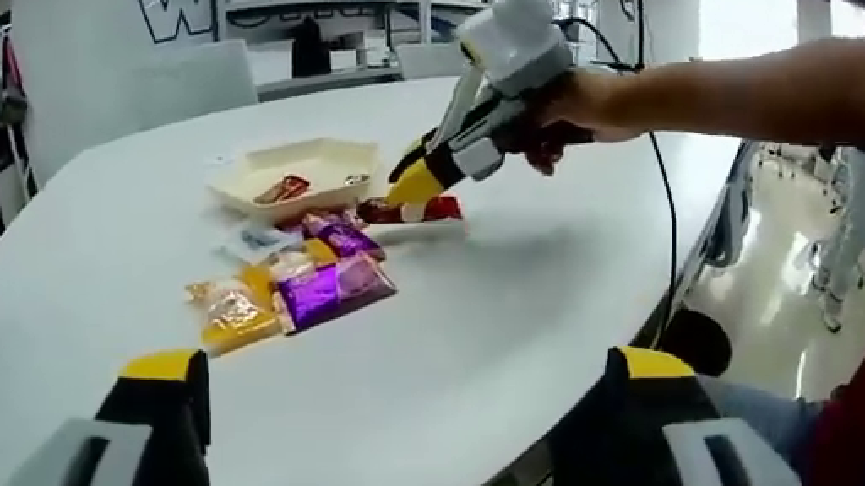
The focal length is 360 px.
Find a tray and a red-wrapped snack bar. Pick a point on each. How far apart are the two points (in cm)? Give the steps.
Tray: at (323, 162), depth ≈ 49.7 cm
Red-wrapped snack bar: at (375, 213), depth ≈ 31.0 cm
Difference in the image plane ≈ 11.0 cm
Depth difference = 49.7 - 31.0 = 18.7 cm
Straight-line distance = √(difference in the image plane² + depth difference²) = √(11.0² + 18.7²) = 21.7 cm
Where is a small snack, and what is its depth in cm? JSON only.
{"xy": [353, 282], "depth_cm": 24.4}
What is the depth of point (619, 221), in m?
0.329
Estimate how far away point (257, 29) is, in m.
2.378
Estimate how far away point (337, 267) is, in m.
0.253
